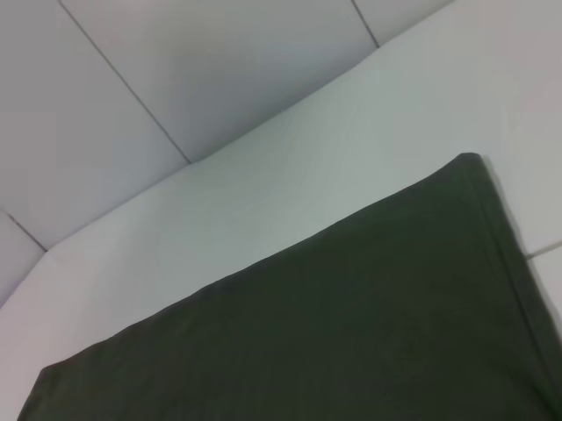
### How far from the camera would you say the spot at (x=164, y=360) is (centimeters)?
48.1

### The spot at (x=144, y=275) and the spot at (x=30, y=141): which of them is farther from the lens?
spot at (x=30, y=141)

### How far away does the spot at (x=464, y=36) sit from the point where this was shot (centimeters)?
68.6

